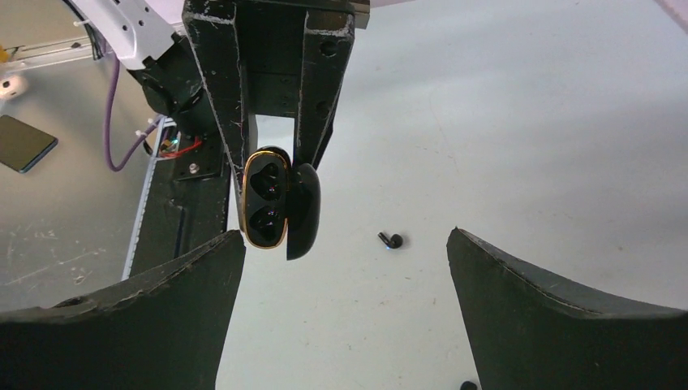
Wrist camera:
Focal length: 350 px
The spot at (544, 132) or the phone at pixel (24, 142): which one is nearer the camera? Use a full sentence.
Measured from the camera, the closer of the spot at (544, 132) and the phone at pixel (24, 142) is the spot at (544, 132).
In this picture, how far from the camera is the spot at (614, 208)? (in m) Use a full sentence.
Seen from the camera, the spot at (614, 208) lies at a depth of 0.401 m.
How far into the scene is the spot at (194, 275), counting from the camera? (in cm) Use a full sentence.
The distance from the camera to the spot at (194, 275) is 10.1 cm.
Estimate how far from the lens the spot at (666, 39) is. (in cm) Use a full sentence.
The distance from the camera to the spot at (666, 39) is 52.1 cm.
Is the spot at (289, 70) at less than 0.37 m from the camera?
Yep.
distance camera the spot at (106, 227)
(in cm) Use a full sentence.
From the viewpoint of this photo, the spot at (106, 227) is 47.9 cm away.
